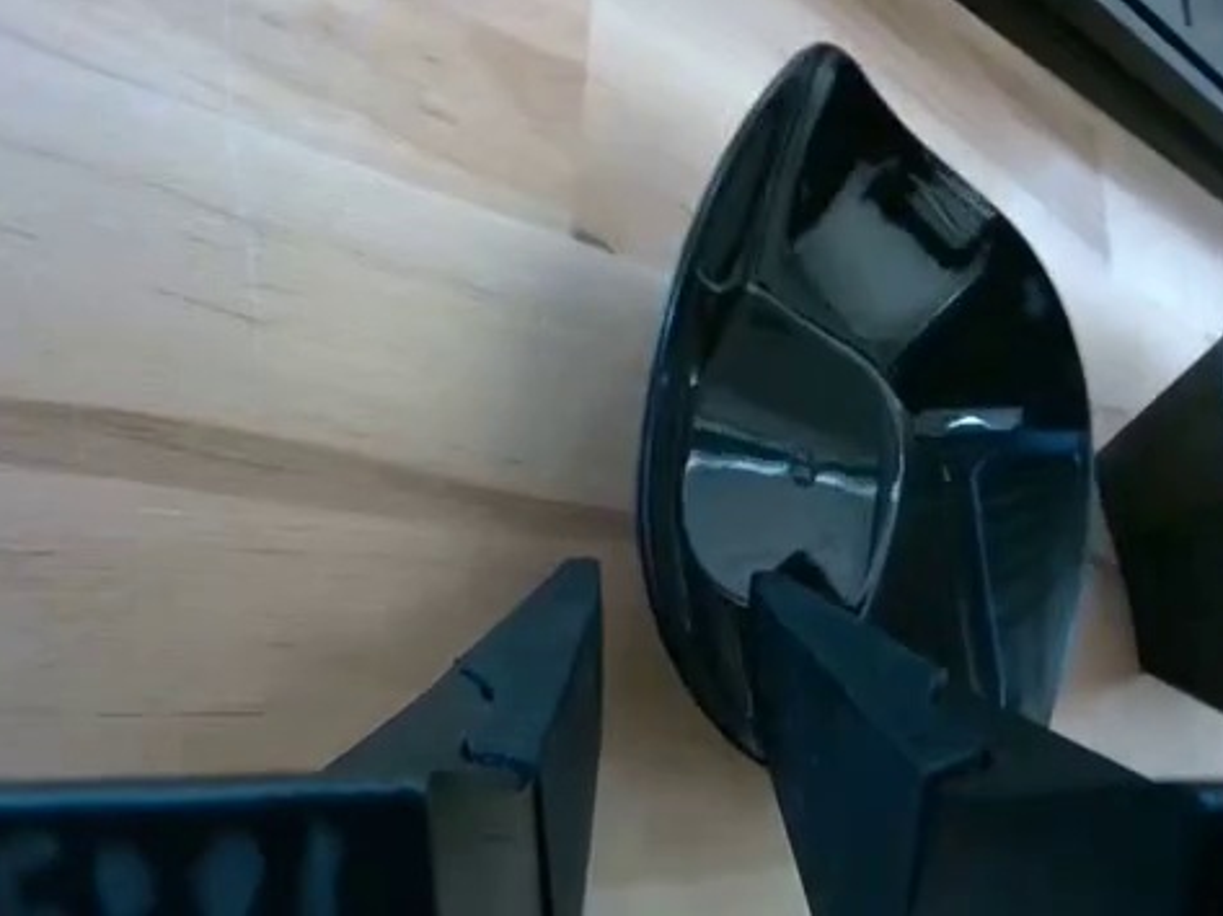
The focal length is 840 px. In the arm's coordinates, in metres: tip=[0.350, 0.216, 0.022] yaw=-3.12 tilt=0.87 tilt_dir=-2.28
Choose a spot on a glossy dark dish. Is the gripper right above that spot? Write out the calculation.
Glossy dark dish: at (1221, 531)
Where the gripper would land: (634, 609)
Offset right in the image ≈ 0.121 m
Offset up in the image ≈ 0.018 m
Image right, in the arm's axes = (cos(yaw), sin(yaw)) = (cos(-3.12), sin(-3.12)) = (-1.000, -0.022)
Image up, in the arm's axes = (-sin(yaw), cos(yaw)) = (0.022, -1.000)
Move = offset right · image right + offset up · image up = 0.121 · (-1.000, -0.022) + 0.018 · (0.022, -1.000) = (-0.121, -0.021) m
Goal = tip + move = (0.350, 0.216) + (-0.121, -0.021) = (0.229, 0.195) m
Distance to move = √((-0.121)² + (-0.021)²) = 0.123 m
Lined up (within 0.02 m)? 0.123 ≥ 0.02, so no
